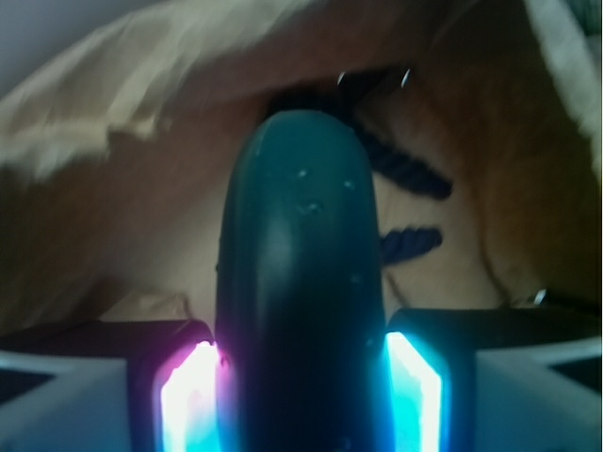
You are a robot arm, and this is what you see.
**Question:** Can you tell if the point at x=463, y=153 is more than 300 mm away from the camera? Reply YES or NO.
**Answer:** NO

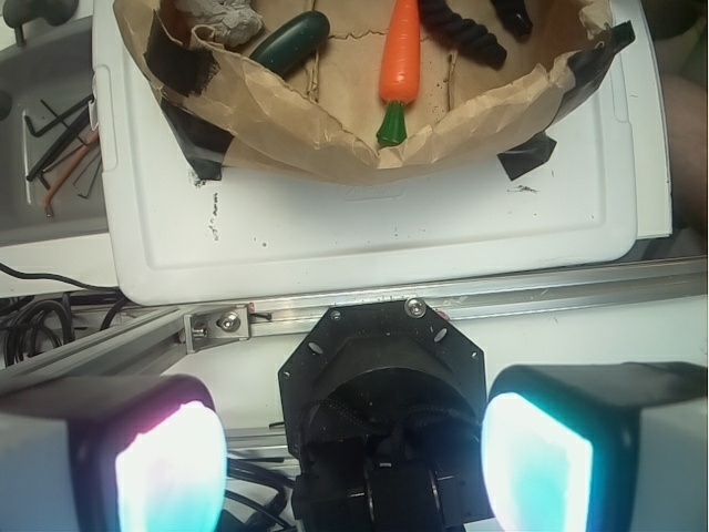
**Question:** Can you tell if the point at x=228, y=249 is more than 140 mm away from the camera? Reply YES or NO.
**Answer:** YES

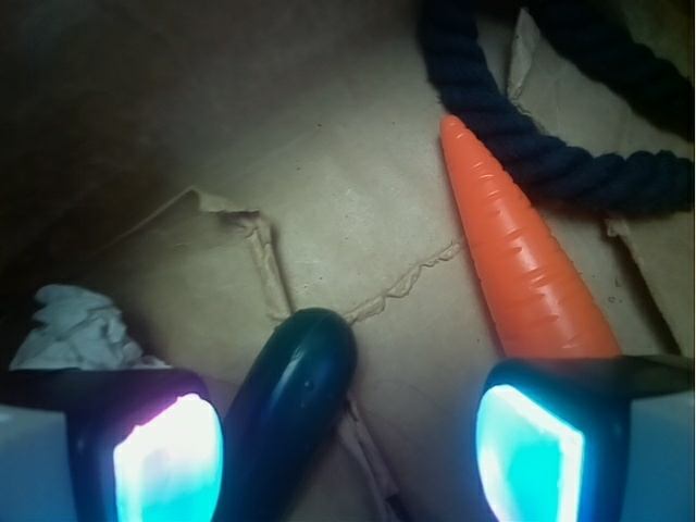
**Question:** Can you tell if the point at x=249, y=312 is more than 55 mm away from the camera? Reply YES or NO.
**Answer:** YES

